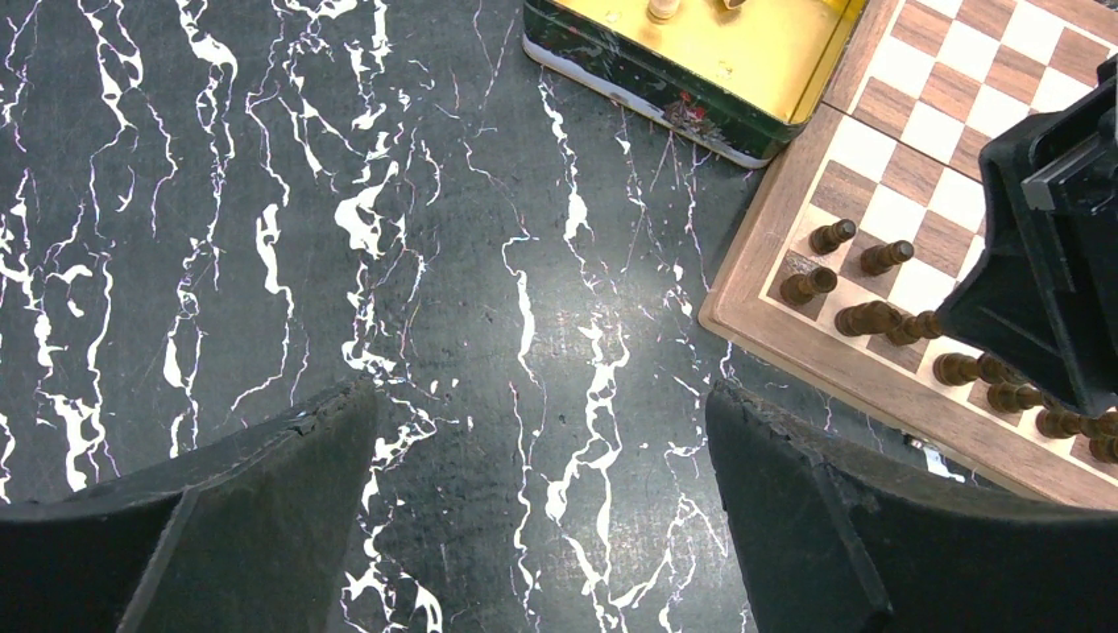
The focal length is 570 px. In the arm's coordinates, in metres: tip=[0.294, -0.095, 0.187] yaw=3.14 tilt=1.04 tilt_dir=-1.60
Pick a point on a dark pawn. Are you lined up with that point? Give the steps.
Dark pawn: pixel (828, 236)
Where the gripper would land if it went straight down: (527, 402)
Error right in the image ≈ 0.157 m
Error up in the image ≈ 0.086 m
Image right, in the arm's axes = (cos(yaw), sin(yaw)) = (cos(3.14), sin(3.14)) = (-1.000, 0.002)
Image up, in the arm's axes = (-sin(yaw), cos(yaw)) = (-0.002, -1.000)
Move = error right * image right + error up * image up = 0.157 * (-1.000, 0.002) + 0.086 * (-0.002, -1.000) = (-0.157, -0.086) m
New position = tip + move = (0.294, -0.095) + (-0.157, -0.086) = (0.137, -0.181) m
Length of the move = sqrt((-0.157)^2 + (-0.086)^2) = 0.179 m
Lined up (within 0.02 m)? 0.179 >= 0.02, so no
